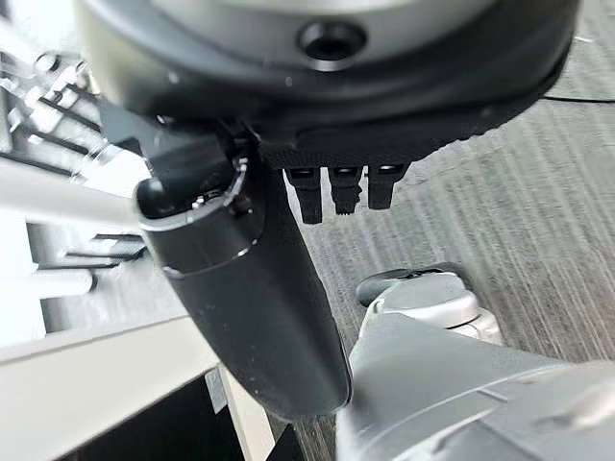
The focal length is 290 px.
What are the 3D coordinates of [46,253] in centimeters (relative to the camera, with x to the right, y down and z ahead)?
(-75.7, 3.7, 83.9)

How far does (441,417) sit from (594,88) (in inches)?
29.05

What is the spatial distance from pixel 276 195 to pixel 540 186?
0.657m

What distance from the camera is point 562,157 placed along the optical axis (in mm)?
540

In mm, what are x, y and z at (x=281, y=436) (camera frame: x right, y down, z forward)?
(-52, 399, 589)

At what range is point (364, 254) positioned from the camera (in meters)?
0.602

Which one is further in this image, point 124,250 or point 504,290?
point 124,250

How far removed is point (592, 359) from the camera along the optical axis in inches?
19.95

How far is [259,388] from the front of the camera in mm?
93

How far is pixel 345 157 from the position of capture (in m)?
0.068

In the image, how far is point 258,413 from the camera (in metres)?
0.569

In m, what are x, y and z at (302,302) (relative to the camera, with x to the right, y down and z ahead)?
(-0.001, 0.017, 0.081)

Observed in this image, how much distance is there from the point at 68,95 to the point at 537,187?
3.837 feet

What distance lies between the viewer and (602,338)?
1.657 ft

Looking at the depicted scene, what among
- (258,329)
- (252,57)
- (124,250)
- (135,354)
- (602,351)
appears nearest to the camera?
(252,57)

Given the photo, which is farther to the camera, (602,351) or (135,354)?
(602,351)

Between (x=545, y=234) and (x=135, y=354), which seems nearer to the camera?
(x=135, y=354)

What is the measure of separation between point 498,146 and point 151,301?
2.890 ft

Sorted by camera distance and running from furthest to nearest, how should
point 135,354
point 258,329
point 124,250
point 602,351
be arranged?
point 124,250 → point 602,351 → point 135,354 → point 258,329

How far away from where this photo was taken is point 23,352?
0.280 m

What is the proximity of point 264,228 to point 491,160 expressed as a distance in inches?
25.11

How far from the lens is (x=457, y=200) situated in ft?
1.872

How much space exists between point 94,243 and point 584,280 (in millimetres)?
1113
